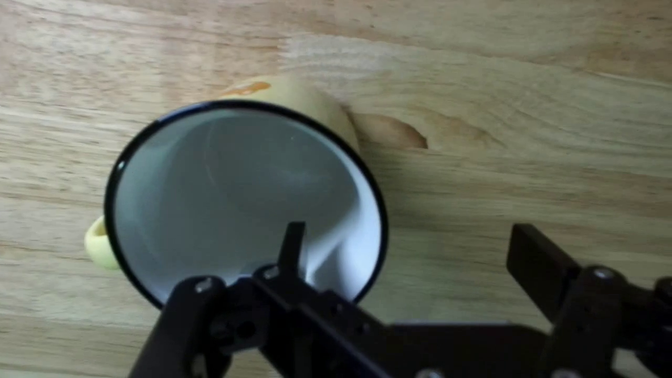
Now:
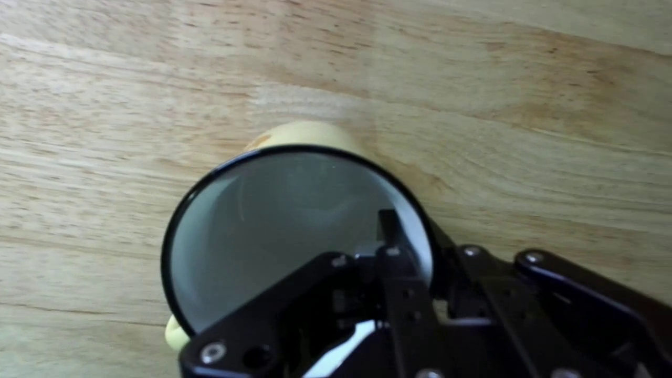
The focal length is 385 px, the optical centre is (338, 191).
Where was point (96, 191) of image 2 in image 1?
hidden
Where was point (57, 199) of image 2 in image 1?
[98, 162]
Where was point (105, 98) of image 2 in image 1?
[131, 58]
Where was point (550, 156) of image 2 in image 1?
[614, 103]
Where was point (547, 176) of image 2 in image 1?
[608, 125]
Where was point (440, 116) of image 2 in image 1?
[491, 62]
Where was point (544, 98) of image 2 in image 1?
[615, 36]
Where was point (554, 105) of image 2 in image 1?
[626, 44]
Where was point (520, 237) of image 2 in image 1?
[571, 190]
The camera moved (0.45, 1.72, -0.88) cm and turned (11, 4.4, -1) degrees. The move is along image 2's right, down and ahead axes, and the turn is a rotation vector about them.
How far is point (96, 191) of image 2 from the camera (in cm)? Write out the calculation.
Match in image 1: hidden, so can't triangulate
Depth by eye ≈ 21.0 cm
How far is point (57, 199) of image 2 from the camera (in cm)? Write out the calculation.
Match in image 1: (98, 162)
Lens distortion: small
Corrected for the turn = (98, 162) rotated by (-11, -4.4, 1) degrees = (54, 232)
Shift in y = 232 - 199 = 33 px
Pixels from centre = 232 - 191 = 41 px
Depth = (focal length · move down - pixels from centre · move ahead) / shift = (385 · 1.72 - 41 · (-0.88)) / 33 = (662.2 - (-36.08)) / 33 = 698.28 / 33 = 21.2 cm
